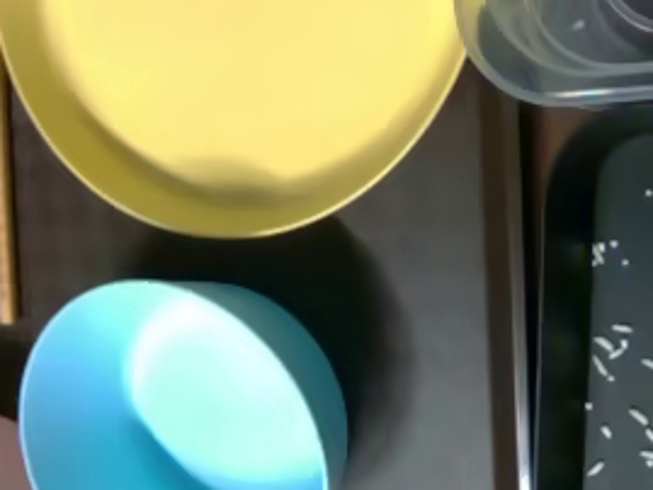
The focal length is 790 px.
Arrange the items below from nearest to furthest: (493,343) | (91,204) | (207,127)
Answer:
(493,343), (207,127), (91,204)

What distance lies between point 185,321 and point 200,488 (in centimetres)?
6.8

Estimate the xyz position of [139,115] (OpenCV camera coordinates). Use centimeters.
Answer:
(-7.0, -4.9, 29.6)

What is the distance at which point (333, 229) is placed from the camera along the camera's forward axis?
0.27m

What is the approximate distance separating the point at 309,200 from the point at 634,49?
0.369ft

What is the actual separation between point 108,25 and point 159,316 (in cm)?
11.2

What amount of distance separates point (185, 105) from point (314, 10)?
0.199 ft

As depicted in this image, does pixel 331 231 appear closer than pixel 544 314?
No

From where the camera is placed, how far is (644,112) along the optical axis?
225mm

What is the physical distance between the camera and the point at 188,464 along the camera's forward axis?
31.5 cm

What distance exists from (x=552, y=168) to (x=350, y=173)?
2.56 inches

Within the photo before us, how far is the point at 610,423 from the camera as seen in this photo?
0.813 ft

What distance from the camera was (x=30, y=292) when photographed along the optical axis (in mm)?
336

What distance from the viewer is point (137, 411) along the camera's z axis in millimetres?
319

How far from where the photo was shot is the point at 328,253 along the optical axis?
27.6 centimetres

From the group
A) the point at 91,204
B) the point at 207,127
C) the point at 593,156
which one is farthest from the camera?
the point at 91,204

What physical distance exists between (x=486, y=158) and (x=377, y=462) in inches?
4.54

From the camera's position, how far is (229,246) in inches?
11.52

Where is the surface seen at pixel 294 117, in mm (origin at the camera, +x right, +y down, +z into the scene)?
(-11, -44, 270)

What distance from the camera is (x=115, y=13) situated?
11.49 inches

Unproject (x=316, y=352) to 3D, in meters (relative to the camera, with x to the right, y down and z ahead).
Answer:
(-0.003, 0.037, 0.276)

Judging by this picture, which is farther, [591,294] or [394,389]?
[394,389]

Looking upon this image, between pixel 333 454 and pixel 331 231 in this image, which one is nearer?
pixel 333 454
